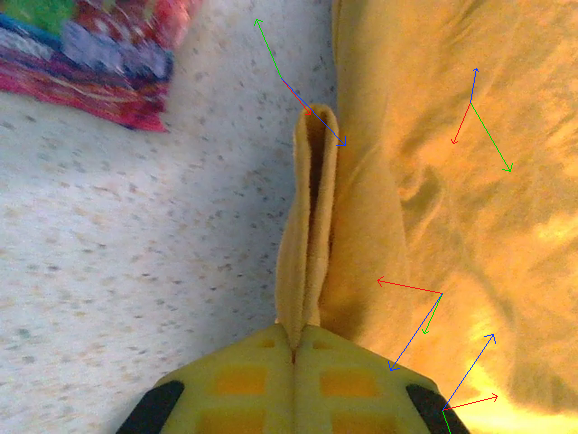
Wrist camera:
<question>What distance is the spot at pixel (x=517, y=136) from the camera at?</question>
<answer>Roughly 18.6 centimeters.</answer>
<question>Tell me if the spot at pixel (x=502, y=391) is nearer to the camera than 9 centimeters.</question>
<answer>No.</answer>
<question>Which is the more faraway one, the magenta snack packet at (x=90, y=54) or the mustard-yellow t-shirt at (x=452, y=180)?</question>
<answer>The mustard-yellow t-shirt.</answer>
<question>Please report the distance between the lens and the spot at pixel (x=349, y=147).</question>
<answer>Roughly 14.7 centimeters.</answer>
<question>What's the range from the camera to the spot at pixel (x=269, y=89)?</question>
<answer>Roughly 15.6 centimeters.</answer>
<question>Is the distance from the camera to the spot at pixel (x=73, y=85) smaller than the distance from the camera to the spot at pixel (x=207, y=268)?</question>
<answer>Yes.</answer>
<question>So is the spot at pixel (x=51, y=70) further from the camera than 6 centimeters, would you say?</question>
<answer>Yes.</answer>
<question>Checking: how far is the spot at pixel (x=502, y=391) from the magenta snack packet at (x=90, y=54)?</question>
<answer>Roughly 24.7 centimeters.</answer>
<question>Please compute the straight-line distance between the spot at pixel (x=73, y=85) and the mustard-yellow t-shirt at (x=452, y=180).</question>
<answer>Roughly 17.2 centimeters.</answer>
